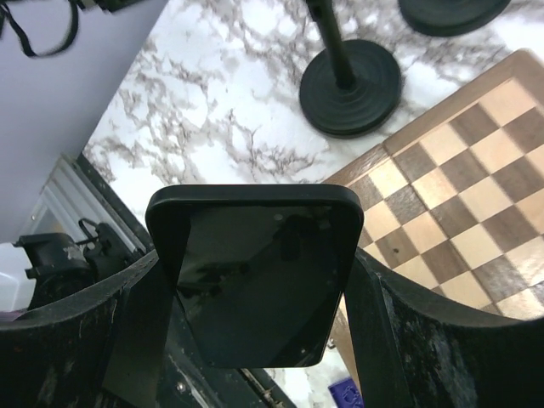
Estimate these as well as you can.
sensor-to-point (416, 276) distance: 30cm.
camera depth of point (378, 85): 36cm.
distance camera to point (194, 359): 43cm.
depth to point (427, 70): 35cm.
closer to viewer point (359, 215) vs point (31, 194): Point (359, 215).
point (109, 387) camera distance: 8cm.
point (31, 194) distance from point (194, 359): 47cm.
